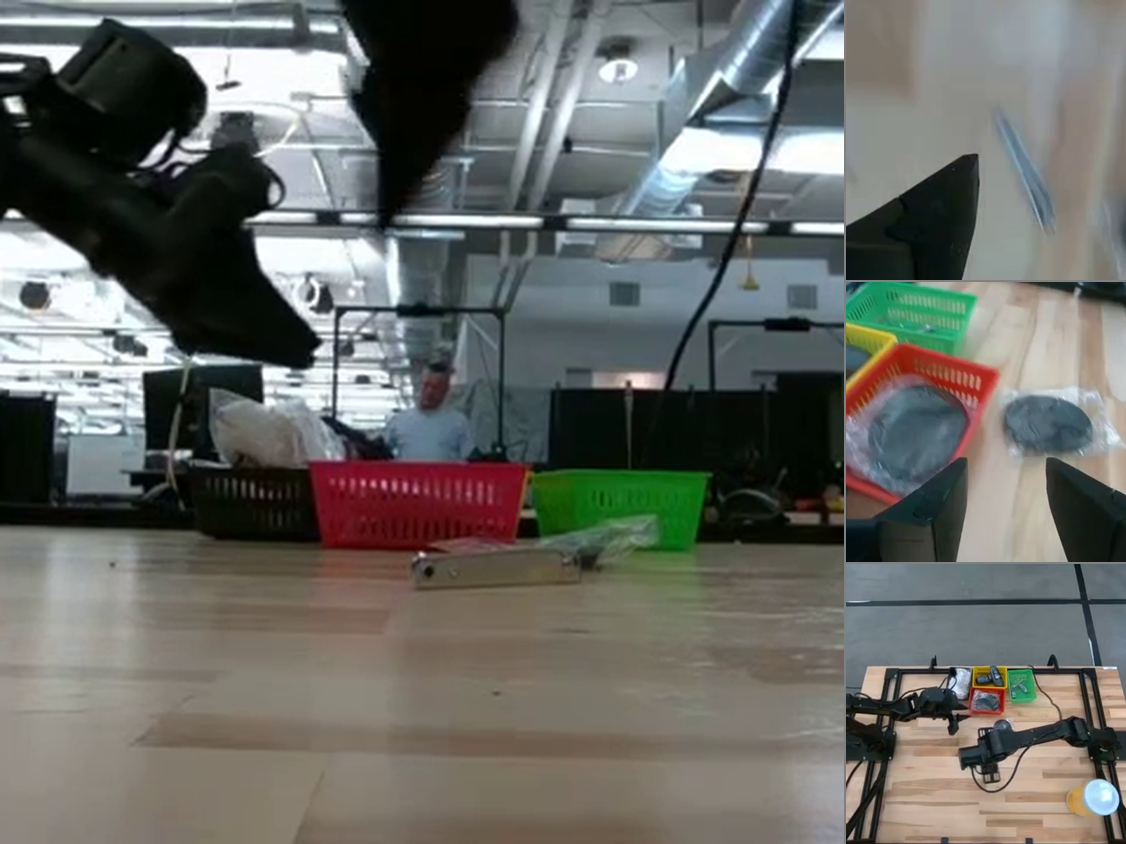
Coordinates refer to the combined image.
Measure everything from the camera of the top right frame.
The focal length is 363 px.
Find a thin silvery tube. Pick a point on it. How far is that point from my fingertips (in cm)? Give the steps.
Where the fingertips would meet: pixel (1058, 168), depth ≈ 10.9 cm
Thin silvery tube: pixel (1023, 170), depth ≈ 24.8 cm
Forward = object depth - fingertip depth = 24.8 - 10.9 = 13.9 cm
Right of the fingertips ≈ -1.0 cm
Down from the fingertips ≈ 2.5 cm
Straight-line distance = sqrt(forward^2 + right^2 + down^2) = sqrt(13.9^2 + (-1.0)^2 + 2.5^2) = 14.2 cm
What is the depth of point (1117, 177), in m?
0.26
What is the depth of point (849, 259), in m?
0.04
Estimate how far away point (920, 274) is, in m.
0.06
